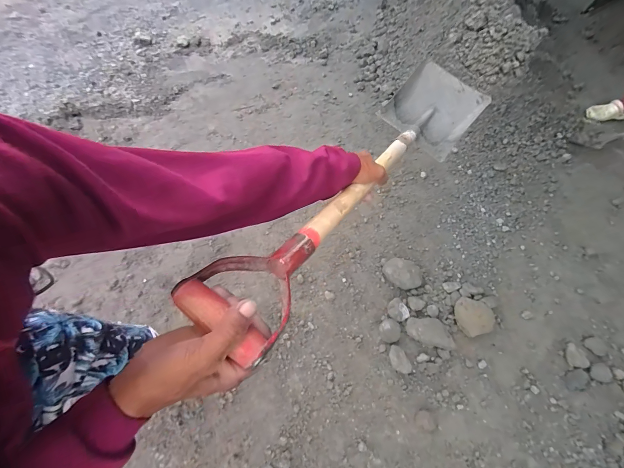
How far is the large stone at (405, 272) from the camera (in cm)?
131.7
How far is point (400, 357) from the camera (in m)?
1.14
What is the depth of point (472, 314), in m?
1.21
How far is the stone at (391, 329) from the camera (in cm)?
123.0
